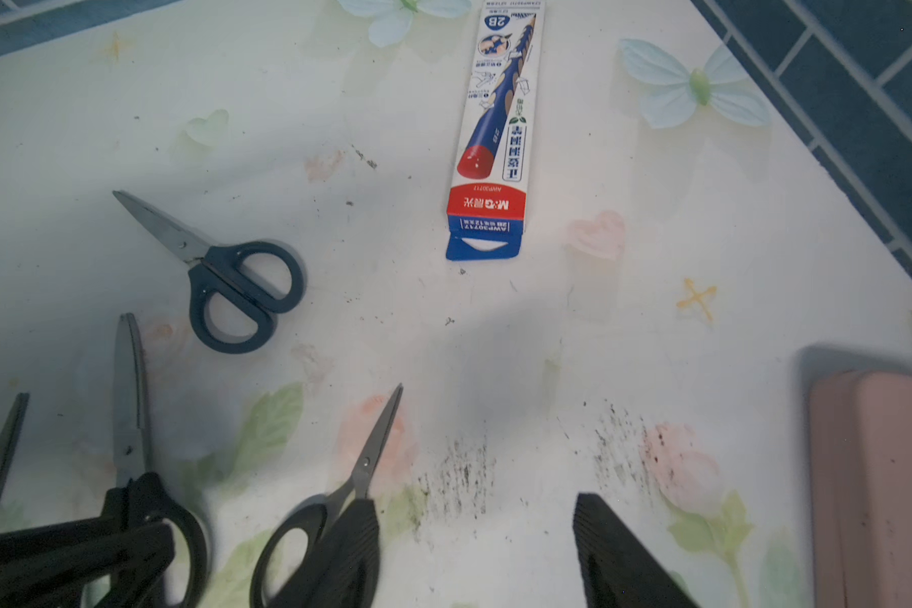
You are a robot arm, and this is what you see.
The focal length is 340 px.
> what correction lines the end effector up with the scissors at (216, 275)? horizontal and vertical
Move 0.157 meters to the left and 0.011 meters up to align with the scissors at (216, 275).
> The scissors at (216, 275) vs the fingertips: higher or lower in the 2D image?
In the 2D image, the scissors at (216, 275) appears higher than the fingertips.
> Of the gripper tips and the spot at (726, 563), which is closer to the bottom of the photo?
The spot at (726, 563) is closer to the bottom edge than the gripper tips.
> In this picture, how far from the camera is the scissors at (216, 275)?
Estimated at 0.214 meters.
